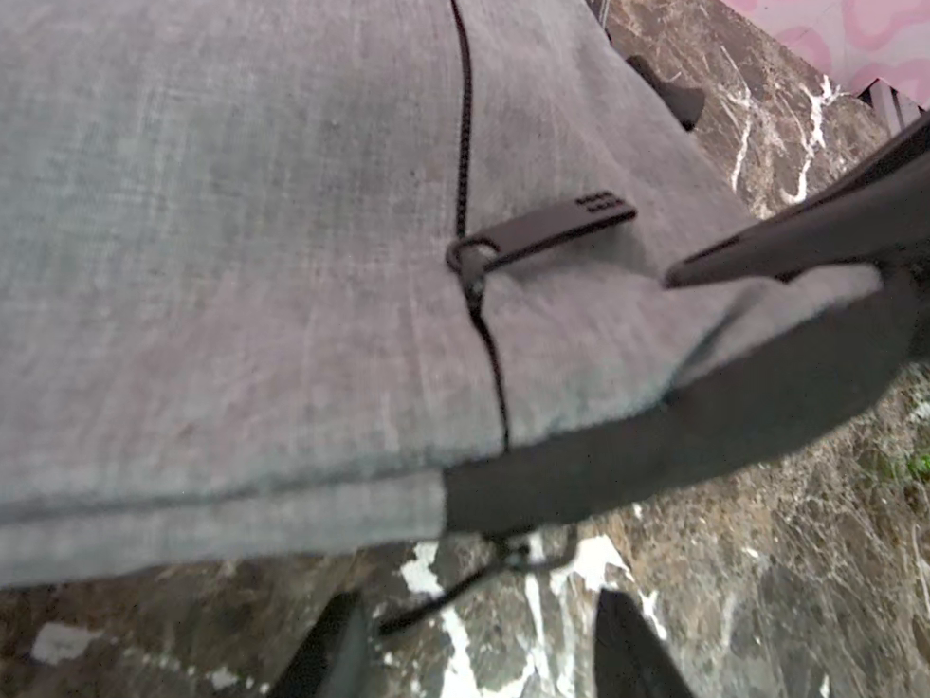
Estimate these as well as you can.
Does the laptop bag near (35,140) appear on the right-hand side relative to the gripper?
Nope.
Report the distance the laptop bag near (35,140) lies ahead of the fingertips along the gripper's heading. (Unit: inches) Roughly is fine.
That'd be 1 in.
